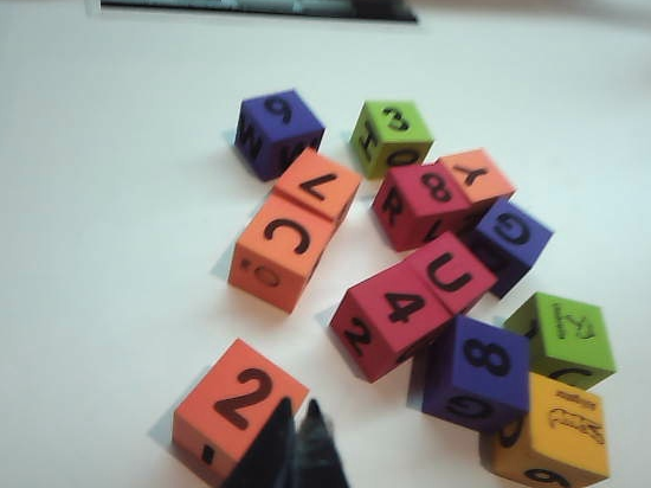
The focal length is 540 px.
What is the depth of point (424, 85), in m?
0.606
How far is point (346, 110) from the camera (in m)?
0.540
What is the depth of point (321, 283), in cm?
40.1
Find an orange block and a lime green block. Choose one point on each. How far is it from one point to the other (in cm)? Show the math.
Orange block: pixel (223, 416), depth ≈ 27.3 cm
Lime green block: pixel (565, 328), depth ≈ 37.1 cm
Gap across the image ≈ 21.3 cm
Depth gap = 37.1 - 27.3 = 9.8 cm
Distance = √(gap across the image² + depth gap²) = √(21.3² + 9.8²) = 23.4 cm
